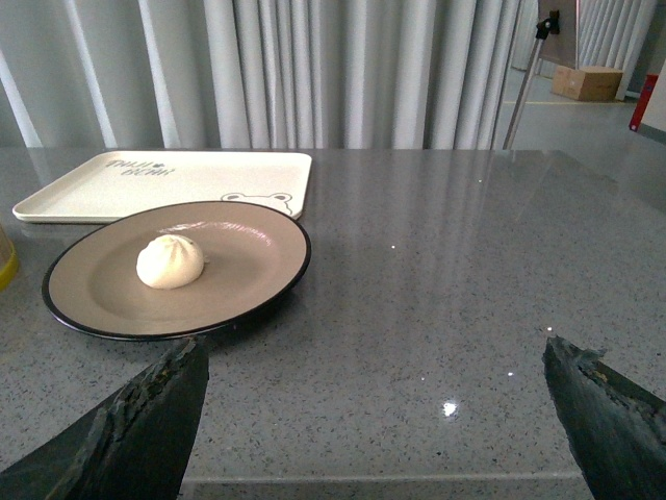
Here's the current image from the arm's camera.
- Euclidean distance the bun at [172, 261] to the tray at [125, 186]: 34.5 centimetres
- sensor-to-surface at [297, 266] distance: 36.0 centimetres
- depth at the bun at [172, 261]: 35.8 centimetres
